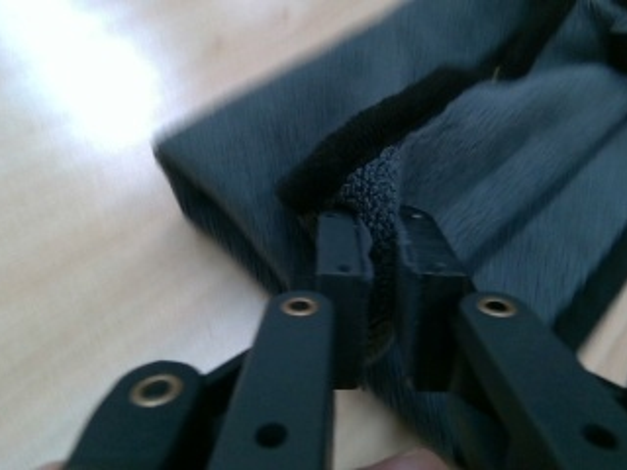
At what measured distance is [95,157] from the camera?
171 mm

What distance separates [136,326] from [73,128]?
9.8 centimetres

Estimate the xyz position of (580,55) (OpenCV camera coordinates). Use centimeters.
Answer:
(11.2, -7.5, 17.3)

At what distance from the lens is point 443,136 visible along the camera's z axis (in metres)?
0.133

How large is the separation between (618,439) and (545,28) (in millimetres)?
178

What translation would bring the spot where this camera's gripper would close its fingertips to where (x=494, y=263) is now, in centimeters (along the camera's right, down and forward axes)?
(4.2, 0.1, 1.5)

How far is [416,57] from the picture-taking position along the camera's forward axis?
160 millimetres

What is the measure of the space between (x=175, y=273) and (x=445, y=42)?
13.5 centimetres

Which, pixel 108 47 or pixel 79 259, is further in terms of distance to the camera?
pixel 108 47

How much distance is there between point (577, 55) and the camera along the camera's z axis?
0.173 meters

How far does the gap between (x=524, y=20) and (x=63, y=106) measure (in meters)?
0.201

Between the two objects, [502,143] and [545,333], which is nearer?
[545,333]

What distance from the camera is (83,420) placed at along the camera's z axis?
117 millimetres

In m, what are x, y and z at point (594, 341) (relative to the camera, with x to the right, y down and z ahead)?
(0.083, 0.032, 0.122)

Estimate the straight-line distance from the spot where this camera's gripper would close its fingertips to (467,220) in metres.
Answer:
0.037

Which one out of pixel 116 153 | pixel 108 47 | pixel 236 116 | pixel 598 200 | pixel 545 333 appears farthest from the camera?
pixel 108 47

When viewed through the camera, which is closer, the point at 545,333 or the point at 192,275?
the point at 545,333

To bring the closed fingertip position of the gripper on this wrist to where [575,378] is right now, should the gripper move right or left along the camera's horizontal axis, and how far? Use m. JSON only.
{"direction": "right", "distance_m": 0.020}

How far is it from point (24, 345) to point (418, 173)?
128mm

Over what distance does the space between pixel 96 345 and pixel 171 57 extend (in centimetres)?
14.2

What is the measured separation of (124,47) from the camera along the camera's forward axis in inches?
8.32

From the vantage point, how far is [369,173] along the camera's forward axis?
105 millimetres

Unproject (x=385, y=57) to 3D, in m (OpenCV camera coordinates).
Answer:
(0.026, -0.065, 0.155)

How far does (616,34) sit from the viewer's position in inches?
6.21

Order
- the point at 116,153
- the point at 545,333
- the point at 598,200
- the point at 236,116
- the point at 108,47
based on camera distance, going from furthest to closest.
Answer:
the point at 108,47 → the point at 116,153 → the point at 598,200 → the point at 236,116 → the point at 545,333

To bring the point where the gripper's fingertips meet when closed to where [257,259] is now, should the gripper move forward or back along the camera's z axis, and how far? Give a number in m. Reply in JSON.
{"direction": "forward", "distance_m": 0.024}

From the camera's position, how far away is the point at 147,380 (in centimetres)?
6.1
